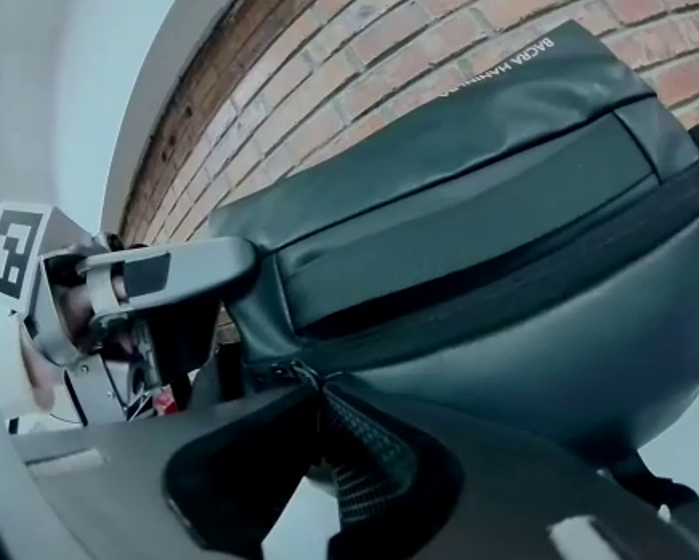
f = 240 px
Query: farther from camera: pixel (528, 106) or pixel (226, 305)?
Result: pixel (226, 305)
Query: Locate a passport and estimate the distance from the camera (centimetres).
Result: no passport in view
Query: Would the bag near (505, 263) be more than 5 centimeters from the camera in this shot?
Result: yes
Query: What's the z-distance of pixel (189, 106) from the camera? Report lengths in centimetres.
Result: 44.2
